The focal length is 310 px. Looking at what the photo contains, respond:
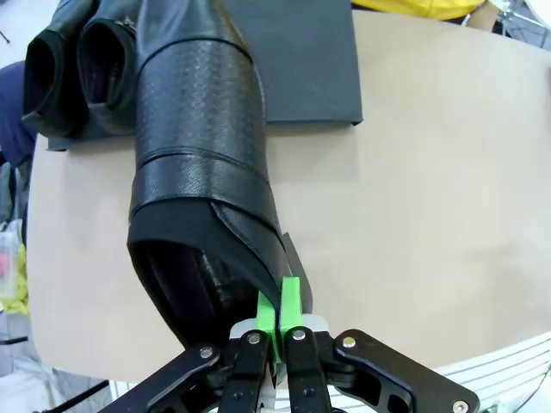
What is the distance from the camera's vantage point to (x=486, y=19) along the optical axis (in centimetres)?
52.0

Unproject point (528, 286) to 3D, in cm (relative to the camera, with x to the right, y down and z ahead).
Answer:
(41.5, 12.3, 39.0)

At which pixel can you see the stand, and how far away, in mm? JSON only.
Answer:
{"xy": [300, 60], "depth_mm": 360}

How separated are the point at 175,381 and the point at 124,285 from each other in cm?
36.5

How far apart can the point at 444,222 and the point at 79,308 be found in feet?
1.837

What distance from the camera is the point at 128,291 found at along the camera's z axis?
400mm

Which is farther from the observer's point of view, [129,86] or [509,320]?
[509,320]

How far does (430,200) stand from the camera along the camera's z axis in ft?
1.355

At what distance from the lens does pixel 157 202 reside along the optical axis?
12.2 cm

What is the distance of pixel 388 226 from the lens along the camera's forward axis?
0.408 m

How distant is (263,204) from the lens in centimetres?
13.7

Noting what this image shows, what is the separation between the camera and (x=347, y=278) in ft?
1.310

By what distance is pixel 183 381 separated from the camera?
0.091 metres

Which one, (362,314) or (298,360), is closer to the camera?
(298,360)

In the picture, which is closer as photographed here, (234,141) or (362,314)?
(234,141)

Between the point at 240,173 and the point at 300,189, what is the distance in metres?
0.288

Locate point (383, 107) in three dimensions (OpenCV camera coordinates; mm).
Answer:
(158, -156, 434)

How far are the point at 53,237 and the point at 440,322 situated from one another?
0.605 metres
